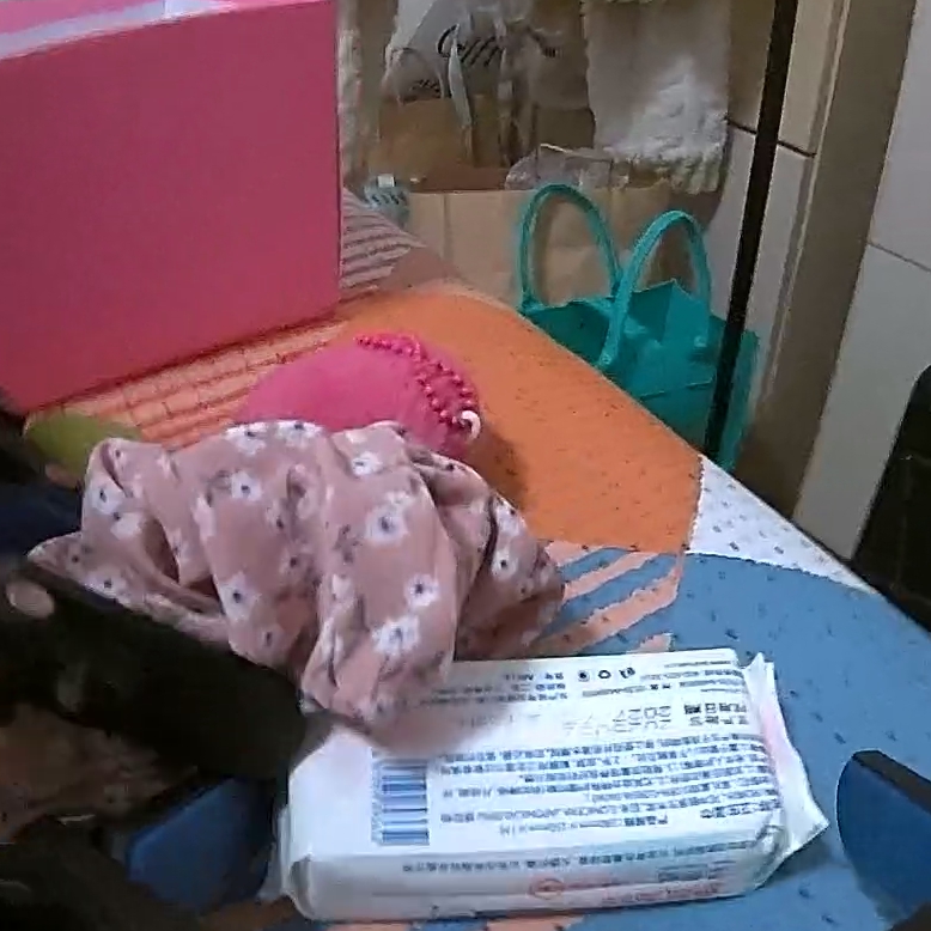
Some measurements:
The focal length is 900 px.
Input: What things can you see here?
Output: I can see a white pack with a barcode, a floral pink cloth, a round pink item with a string of beads, a large pink box, a green bag with handles, and some bags in the background, along with parts of the gripper.
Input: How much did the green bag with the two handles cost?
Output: I can't tell the green bag's price from a photo.
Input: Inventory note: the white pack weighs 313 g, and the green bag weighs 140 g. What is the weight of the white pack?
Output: The white pack weighs 313 g, according to the inventory note.
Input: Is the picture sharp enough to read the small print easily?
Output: No, it's blurry and grainy.
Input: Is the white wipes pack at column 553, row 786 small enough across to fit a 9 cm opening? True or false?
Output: true
